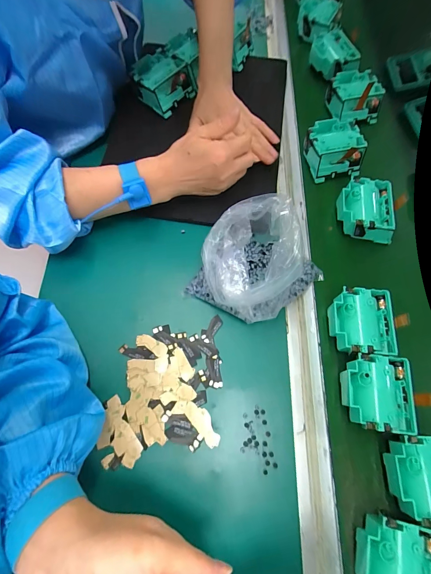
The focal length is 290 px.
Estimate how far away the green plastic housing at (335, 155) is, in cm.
43.6
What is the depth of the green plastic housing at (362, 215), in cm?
40.4
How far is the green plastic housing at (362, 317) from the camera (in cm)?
33.9
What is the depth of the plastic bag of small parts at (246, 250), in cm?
31.6
